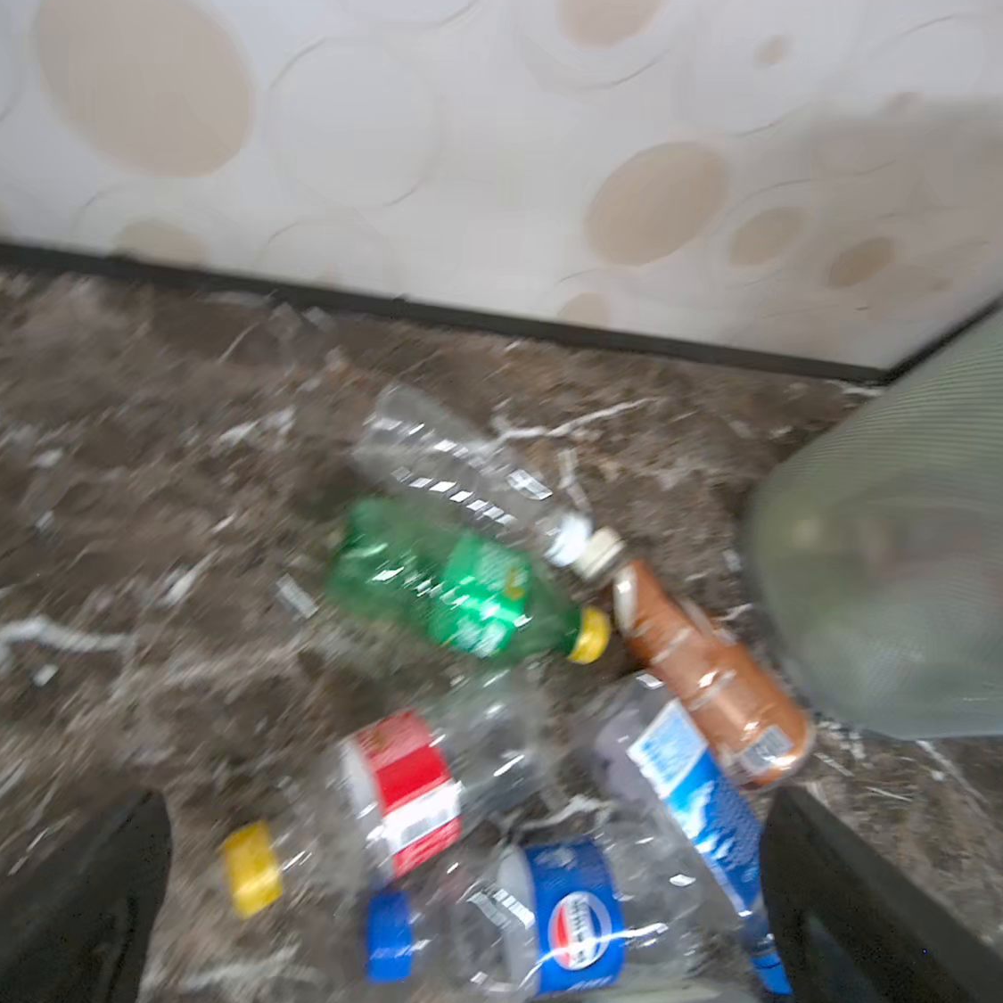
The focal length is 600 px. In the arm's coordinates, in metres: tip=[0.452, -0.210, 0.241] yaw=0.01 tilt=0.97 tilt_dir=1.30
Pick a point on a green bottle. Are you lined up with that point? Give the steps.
Green bottle: at (423, 575)
Spot straight below the gripper: (273, 810)
Gap right in the picture ≈ 0.056 m
Gap up in the picture ≈ 0.101 m
Picture right, in the arm's axes = (cos(yaw), sin(yaw)) = (cos(0.01), sin(0.01)) = (1.000, 0.010)
Picture up, in the arm's axes = (-sin(yaw), cos(yaw)) = (-0.010, 1.000)
Move = gap right · picture right + gap up · picture up = 0.056 · (1.000, 0.010) + 0.101 · (-0.010, 1.000) = (0.055, 0.102) m
Target = tip + move = (0.452, -0.210) + (0.055, 0.102) = (0.507, -0.108) m
Length of the move = √(0.055² + 0.102²) = 0.116 m
Lined up (within 0.02 m)? 0.116 ≥ 0.02, so no
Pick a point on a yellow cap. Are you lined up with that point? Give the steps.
Yellow cap: at (250, 860)
Spot straight below the gripper: (273, 810)
Gap right in the picture ≈ -0.012 m
Gap up in the picture ≈ -0.017 m
Picture right, in the arm's axes = (cos(yaw), sin(yaw)) = (cos(0.01), sin(0.01)) = (1.000, 0.010)
Picture up, in the arm's axes = (-sin(yaw), cos(yaw)) = (-0.010, 1.000)
Move = gap right · picture right + gap up · picture up = -0.012 · (1.000, 0.010) + (-0.017) · (-0.010, 1.000) = (-0.012, -0.017) m
Target = tip + move = (0.452, -0.210) + (-0.012, -0.017) = (0.440, -0.227) m
Length of the move = √((-0.012)² + (-0.017)²) = 0.021 m
Lined up (within 0.02 m)? 0.021 ≥ 0.02, so no
